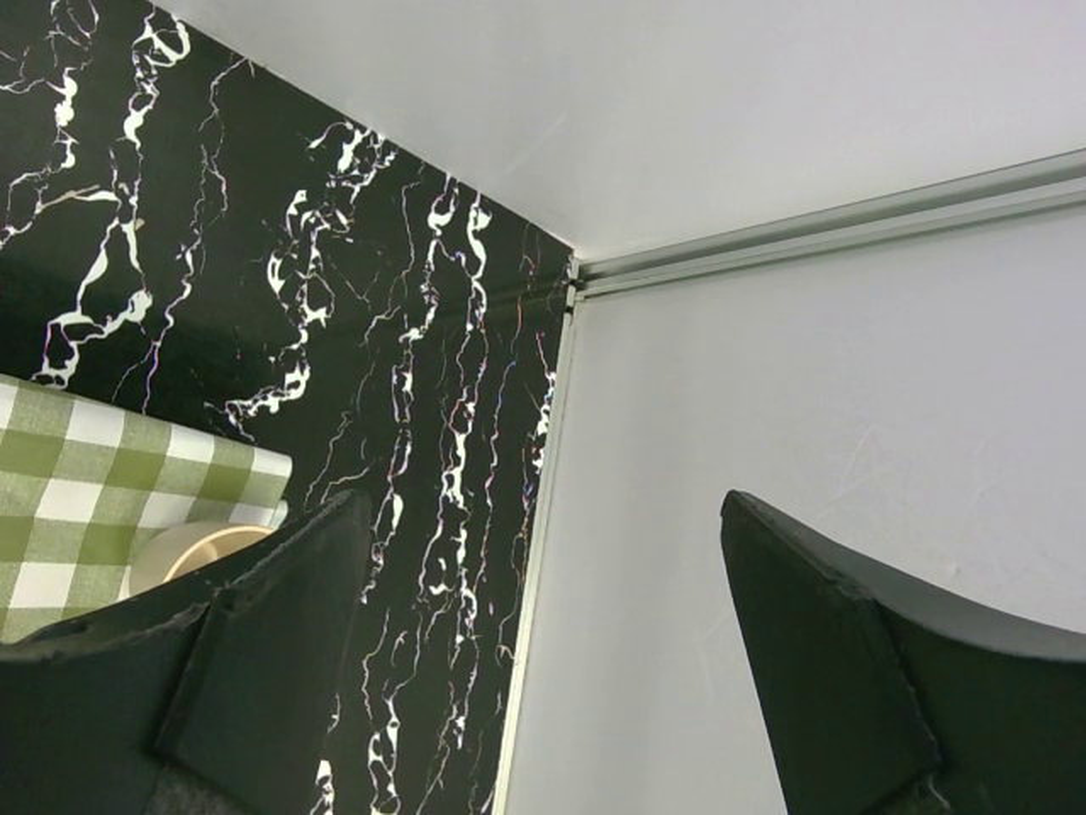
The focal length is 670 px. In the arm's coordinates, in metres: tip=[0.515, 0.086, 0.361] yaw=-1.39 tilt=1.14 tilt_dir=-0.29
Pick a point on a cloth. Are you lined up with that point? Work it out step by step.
Cloth: at (95, 476)
Spot straight below the gripper: (150, 481)
Error right in the image: about -0.027 m
Error up in the image: about 0.004 m
Image right, in the arm's axes = (cos(yaw), sin(yaw)) = (cos(-1.39), sin(-1.39)) = (0.180, -0.984)
Image up, in the arm's axes = (-sin(yaw), cos(yaw)) = (0.984, 0.180)
Move = error right * image right + error up * image up = -0.027 * (0.180, -0.984) + 0.004 * (0.984, 0.180) = (-0.001, 0.027) m
Target = tip + move = (0.515, 0.086) + (-0.001, 0.027) = (0.514, 0.113) m
Distance to move = sqrt((-0.001)^2 + 0.027^2) = 0.027 m
Lined up (within 0.02 m)? 0.027 >= 0.02, so no
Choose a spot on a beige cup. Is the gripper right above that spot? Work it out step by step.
Beige cup: at (187, 547)
Spot straight below the gripper: (150, 481)
Error right in the image: about -0.003 m
Error up in the image: about -0.031 m
Image right, in the arm's axes = (cos(yaw), sin(yaw)) = (cos(-1.39), sin(-1.39)) = (0.180, -0.984)
Image up, in the arm's axes = (-sin(yaw), cos(yaw)) = (0.984, 0.180)
Move = error right * image right + error up * image up = -0.003 * (0.180, -0.984) + (-0.031) * (0.984, 0.180) = (-0.031, -0.003) m
Target = tip + move = (0.515, 0.086) + (-0.031, -0.003) = (0.484, 0.083) m
Distance to move = sqrt((-0.031)^2 + (-0.003)^2) = 0.031 m
Lined up (within 0.02 m)? 0.031 >= 0.02, so no
